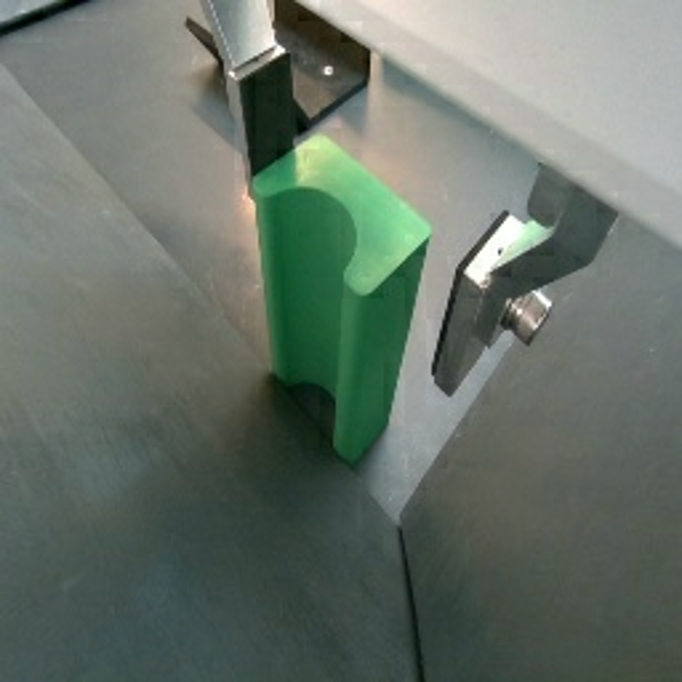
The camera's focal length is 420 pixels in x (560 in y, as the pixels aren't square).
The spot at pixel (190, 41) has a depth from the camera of 406 millimetres.
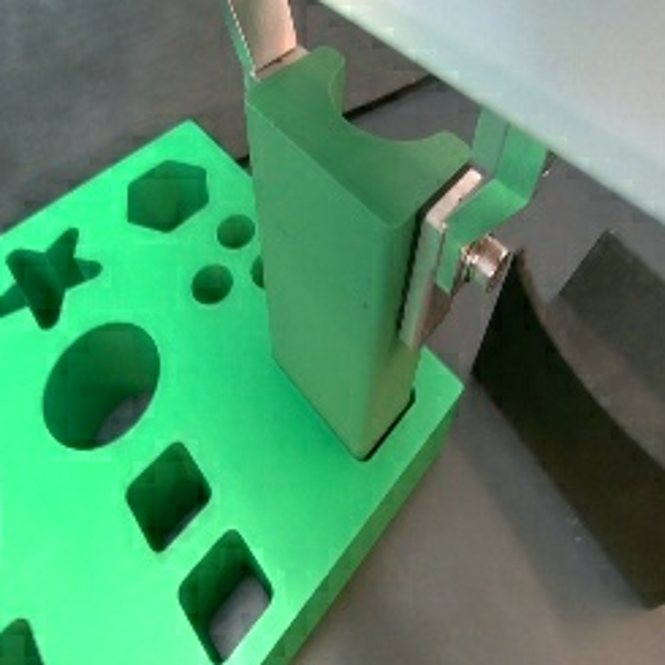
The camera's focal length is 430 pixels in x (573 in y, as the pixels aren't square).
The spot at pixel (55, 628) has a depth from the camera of 148 millimetres.
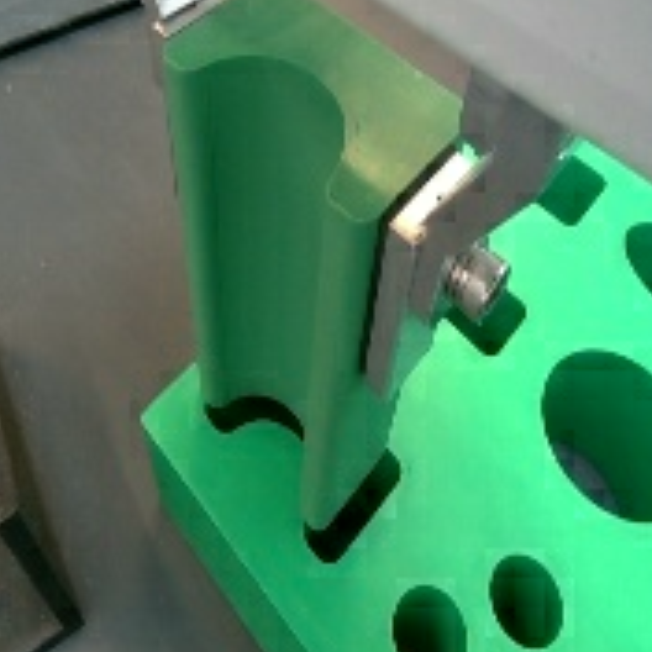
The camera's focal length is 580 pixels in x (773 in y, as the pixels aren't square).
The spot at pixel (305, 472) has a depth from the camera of 163 millimetres.
